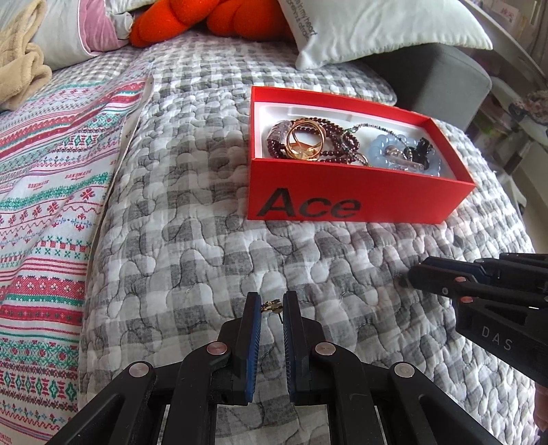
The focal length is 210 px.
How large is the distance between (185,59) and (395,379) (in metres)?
0.52

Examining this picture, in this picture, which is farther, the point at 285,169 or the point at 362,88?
the point at 362,88

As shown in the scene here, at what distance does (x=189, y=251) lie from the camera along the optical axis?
0.528ft

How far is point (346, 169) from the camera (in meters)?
0.14

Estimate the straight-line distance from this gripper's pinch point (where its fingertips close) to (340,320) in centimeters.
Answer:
4.8

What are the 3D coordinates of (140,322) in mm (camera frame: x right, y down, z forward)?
(-81, 56, 131)

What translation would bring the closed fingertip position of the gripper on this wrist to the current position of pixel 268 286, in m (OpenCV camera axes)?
(-0.004, 0.000, 0.024)

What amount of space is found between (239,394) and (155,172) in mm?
190

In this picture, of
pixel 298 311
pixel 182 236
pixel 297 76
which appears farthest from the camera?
pixel 297 76

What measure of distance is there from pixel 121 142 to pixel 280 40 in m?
0.46

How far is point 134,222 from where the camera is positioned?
16.9 centimetres

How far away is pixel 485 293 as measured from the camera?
10.1 centimetres

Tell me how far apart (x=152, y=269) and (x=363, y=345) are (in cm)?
14.2

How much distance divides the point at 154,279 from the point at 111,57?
70.4 cm

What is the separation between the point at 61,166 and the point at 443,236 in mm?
448

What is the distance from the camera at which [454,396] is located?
11.7 centimetres

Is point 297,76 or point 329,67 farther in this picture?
point 329,67

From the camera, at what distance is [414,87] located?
0.36m

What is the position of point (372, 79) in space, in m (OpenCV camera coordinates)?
(0.192, -0.298, 0.413)

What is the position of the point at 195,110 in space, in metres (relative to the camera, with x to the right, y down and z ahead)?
(-0.089, -0.134, 0.254)

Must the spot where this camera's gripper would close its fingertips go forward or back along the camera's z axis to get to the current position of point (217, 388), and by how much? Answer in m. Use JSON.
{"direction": "back", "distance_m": 0.066}

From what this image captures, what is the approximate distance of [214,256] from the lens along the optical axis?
0.16 m

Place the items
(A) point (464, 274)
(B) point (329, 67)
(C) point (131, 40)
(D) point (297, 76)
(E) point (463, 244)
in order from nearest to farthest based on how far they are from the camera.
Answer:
(A) point (464, 274)
(E) point (463, 244)
(D) point (297, 76)
(B) point (329, 67)
(C) point (131, 40)

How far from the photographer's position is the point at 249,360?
74 millimetres

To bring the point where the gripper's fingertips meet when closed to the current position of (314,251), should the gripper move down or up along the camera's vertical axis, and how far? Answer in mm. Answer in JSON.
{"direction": "up", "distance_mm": 21}

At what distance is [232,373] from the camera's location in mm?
70

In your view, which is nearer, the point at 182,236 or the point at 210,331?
the point at 210,331
